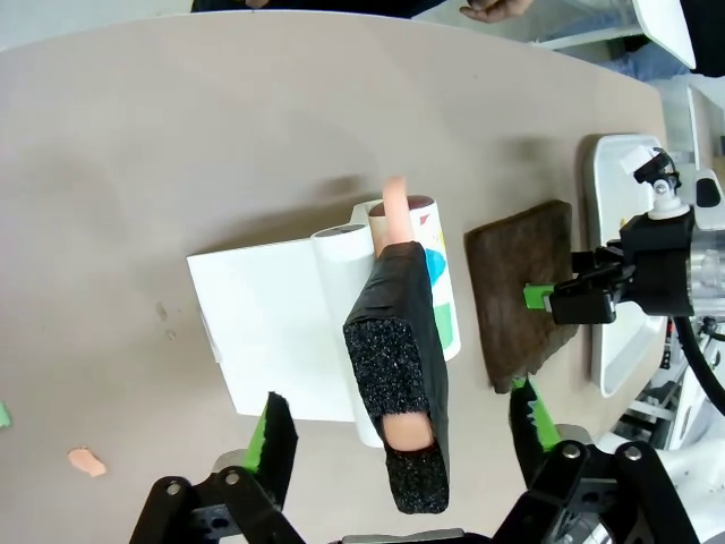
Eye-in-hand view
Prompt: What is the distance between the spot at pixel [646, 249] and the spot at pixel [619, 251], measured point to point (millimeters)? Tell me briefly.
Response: Best guess: 49 millimeters.

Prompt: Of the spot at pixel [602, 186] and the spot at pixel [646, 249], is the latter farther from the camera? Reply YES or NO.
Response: NO

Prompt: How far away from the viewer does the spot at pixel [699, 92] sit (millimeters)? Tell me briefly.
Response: Depth: 1441 millimeters.

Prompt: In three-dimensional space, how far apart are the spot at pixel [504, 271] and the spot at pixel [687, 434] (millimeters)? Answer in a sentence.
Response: My estimate is 2659 millimeters.

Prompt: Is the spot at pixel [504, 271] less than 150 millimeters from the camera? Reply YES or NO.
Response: NO

